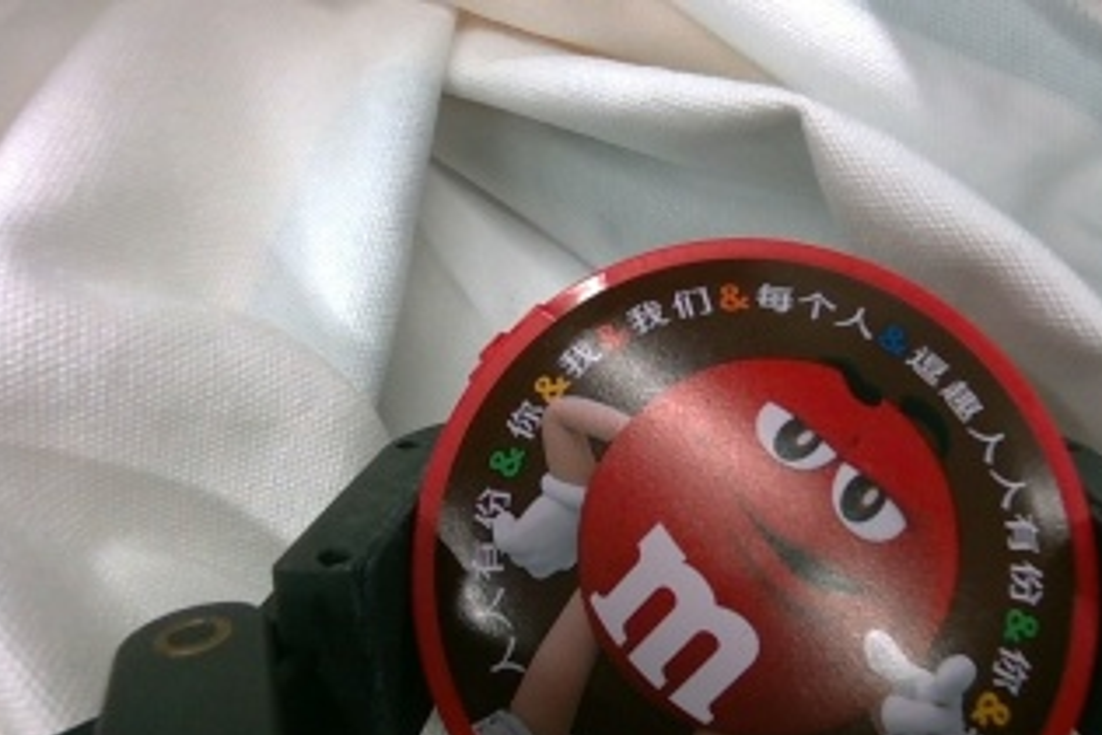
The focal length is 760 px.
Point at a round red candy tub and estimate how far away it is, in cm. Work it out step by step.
Pixel: (746, 540)
Edges: (418, 540), (1089, 540)
Size in pixels = 1089 - 418 = 671 px
Physical size ~ 6.5 cm
Depth = focal length * physical size / size in pixels = 760 * 6.5 / 671 = 7.4 cm
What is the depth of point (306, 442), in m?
0.11
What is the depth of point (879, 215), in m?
0.10
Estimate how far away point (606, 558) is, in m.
0.07
